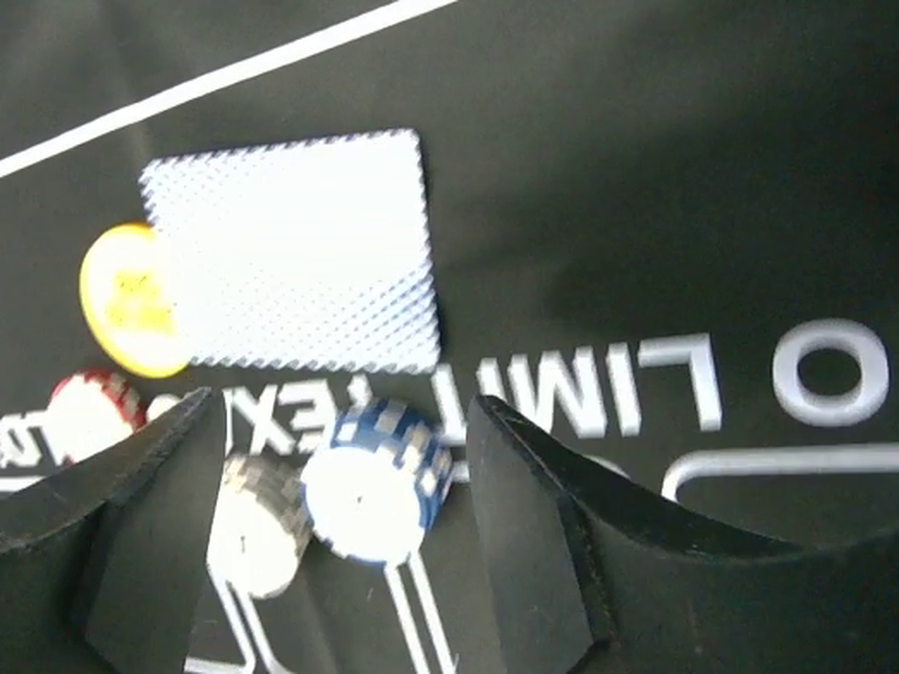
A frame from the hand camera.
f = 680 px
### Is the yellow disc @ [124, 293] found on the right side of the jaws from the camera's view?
no

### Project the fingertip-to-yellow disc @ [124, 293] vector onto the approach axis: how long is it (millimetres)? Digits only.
71

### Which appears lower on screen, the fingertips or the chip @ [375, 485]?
the chip @ [375, 485]

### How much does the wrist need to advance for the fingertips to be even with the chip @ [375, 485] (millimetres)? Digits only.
6

